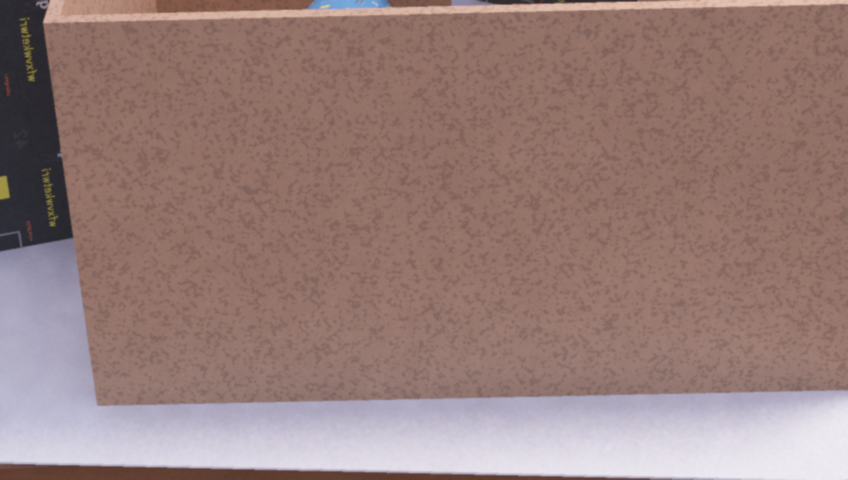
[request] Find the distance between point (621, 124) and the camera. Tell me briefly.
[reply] 1013 mm.
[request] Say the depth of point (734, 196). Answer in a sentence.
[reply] The depth is 1036 mm.
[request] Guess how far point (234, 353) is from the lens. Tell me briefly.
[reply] Around 1088 mm.
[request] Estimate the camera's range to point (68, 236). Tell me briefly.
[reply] Around 1233 mm.
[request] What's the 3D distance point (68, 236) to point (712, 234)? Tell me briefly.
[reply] Approximately 388 mm.
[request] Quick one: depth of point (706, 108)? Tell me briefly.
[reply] Roughly 1009 mm.
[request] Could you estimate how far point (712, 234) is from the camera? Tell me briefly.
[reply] 1048 mm, roughly.
